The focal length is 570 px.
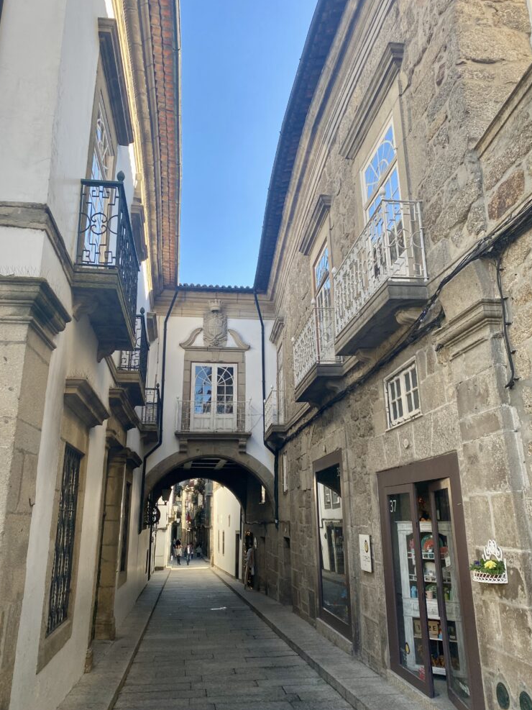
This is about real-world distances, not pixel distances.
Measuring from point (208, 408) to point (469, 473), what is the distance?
10.3 metres

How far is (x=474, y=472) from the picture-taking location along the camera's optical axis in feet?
13.2

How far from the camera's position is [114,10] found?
654cm

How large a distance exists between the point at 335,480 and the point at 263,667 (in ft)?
8.19

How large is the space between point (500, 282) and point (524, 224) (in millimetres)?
465

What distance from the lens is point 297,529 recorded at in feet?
34.8

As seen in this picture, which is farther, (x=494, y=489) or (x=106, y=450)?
(x=106, y=450)

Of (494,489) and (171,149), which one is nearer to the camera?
(494,489)

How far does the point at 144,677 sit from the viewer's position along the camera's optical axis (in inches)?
261

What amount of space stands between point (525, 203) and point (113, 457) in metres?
7.32

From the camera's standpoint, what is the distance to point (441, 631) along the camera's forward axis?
4759 millimetres

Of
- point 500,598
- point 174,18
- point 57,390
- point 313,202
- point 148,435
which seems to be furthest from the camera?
point 148,435

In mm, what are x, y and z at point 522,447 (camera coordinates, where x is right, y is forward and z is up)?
(1627, 3619, -584)

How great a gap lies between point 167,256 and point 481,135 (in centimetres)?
1029

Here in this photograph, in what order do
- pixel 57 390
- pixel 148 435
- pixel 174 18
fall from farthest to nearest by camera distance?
pixel 148 435, pixel 174 18, pixel 57 390

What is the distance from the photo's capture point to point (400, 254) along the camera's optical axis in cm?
563

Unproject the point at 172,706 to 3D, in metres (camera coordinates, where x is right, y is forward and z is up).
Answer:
(-0.90, 5.51, -3.38)

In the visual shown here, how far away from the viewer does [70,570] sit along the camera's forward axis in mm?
5503

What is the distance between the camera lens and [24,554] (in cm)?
368

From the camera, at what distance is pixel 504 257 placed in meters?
3.82

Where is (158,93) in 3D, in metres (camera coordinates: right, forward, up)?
(-1.75, 9.24, 4.27)

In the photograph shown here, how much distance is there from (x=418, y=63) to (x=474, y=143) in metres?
1.49

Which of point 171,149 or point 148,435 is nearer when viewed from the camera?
point 171,149
